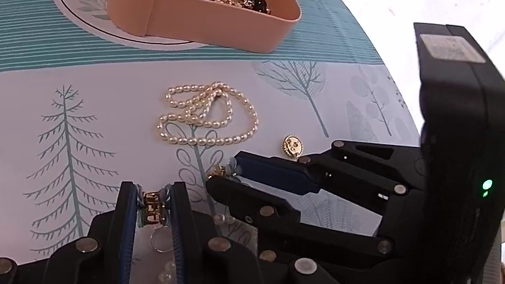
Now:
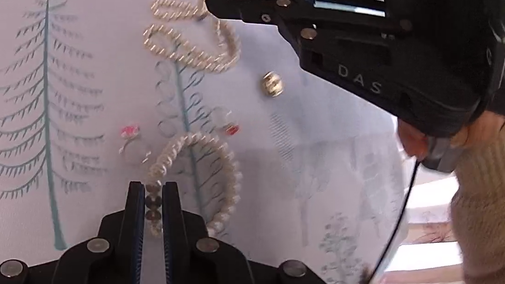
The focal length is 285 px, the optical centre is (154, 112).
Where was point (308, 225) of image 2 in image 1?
hidden
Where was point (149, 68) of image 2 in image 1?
[170, 157]
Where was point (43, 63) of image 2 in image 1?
[68, 165]
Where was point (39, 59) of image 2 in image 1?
[64, 162]
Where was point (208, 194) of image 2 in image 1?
hidden
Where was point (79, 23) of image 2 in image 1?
[97, 122]
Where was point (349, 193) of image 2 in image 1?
hidden
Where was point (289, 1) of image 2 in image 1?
moved
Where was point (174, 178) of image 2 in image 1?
hidden
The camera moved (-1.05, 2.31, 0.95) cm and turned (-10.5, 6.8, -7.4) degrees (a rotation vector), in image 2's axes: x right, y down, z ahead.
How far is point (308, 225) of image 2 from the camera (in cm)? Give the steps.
Match in image 1: hidden, so can't triangulate
Depth by eye ~ 19.5 cm
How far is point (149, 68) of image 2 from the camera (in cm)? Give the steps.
Match in image 1: (170, 157)
Lens distortion: small
Corrected for the turn = (170, 157) rotated by (10.5, -6.8, 7.4) degrees = (134, 104)
Shift in y = 104 - 68 = 36 px
Pixels from centre = 104 - 112 = -8 px
Depth = (focal length * move down - pixels from centre * move ahead) / shift = (285 * 2.31 - (-8) * 0.95) / 36 = (658.35 - (-7.6)) / 36 = 665.95 / 36 = 18.5 cm
